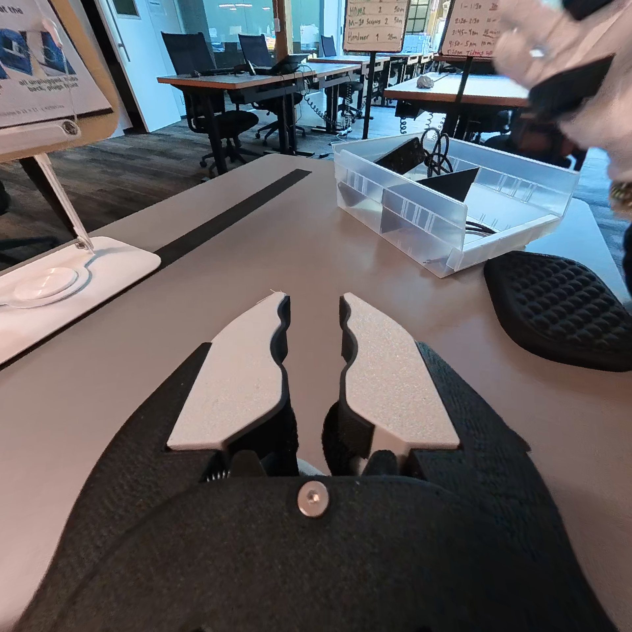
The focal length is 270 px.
Has pixel x=370, y=286 got more than 22 cm of space between it and the camera? yes
Is distance camera to the black divider near x=451, y=182 smaller than 32 cm? no
Could you figure out which of pixel x=487, y=193 and pixel x=327, y=612 is farther away? pixel x=487, y=193
Now find how far the black USB hub near x=400, y=157 is from pixel x=327, y=612. Answer in cm. Roughly is fine. Number only. 58
